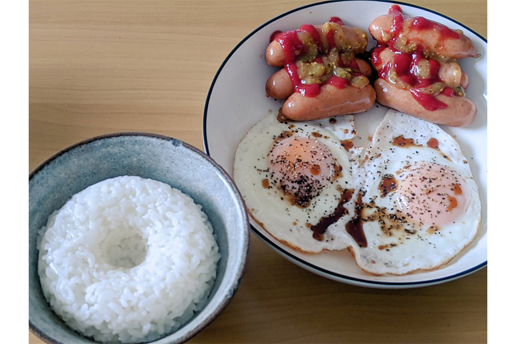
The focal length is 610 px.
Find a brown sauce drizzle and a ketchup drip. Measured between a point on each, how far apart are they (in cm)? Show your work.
Brown sauce drizzle: pixel (357, 225), depth ≈ 42.6 cm
Ketchup drip: pixel (413, 59), depth ≈ 46.4 cm
Offset in the image plane ≈ 13.1 cm
Depth offset = 46.4 - 42.6 = 3.8 cm
Total distance = √(offset in the image plane² + depth offset²) = √(13.1² + 3.8²) = 13.6 cm
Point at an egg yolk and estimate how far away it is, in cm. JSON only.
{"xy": [432, 194], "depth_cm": 43.3}
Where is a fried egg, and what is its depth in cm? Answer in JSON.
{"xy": [412, 199], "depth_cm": 43.3}
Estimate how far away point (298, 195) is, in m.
0.430
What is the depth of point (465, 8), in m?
0.526
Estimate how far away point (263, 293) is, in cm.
39.5
